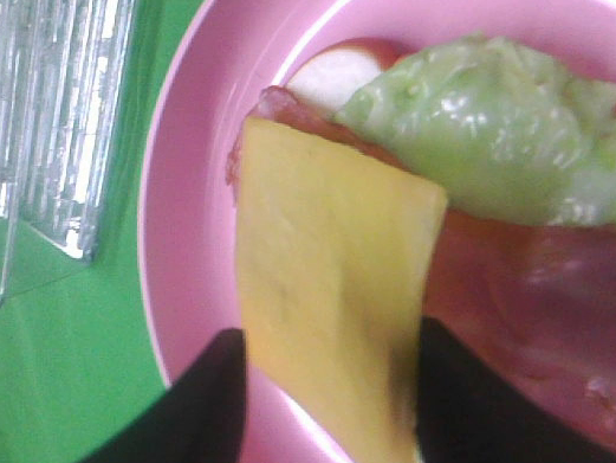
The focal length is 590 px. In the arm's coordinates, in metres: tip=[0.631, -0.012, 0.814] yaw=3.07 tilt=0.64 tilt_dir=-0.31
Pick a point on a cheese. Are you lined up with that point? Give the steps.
Cheese: pixel (323, 306)
Where the gripper would land if lowered straight down: (351, 344)
Gap right in the picture ≈ -0.012 m
Gap up in the picture ≈ 0.004 m
Picture right, in the arm's axes = (cos(yaw), sin(yaw)) = (cos(3.07), sin(3.07)) = (-0.997, 0.072)
Picture up, in the arm's axes = (-sin(yaw), cos(yaw)) = (-0.072, -0.997)
Move = gap right · picture right + gap up · picture up = -0.012 · (-0.997, 0.072) + 0.004 · (-0.072, -0.997) = (0.012, -0.005) m
Goal = tip + move = (0.631, -0.012) + (0.012, -0.005) = (0.643, -0.017) m
Distance to move = √(0.012² + (-0.005)²) = 0.013 m
Lined up (within 0.02 m)? 0.013 < 0.02, so yes
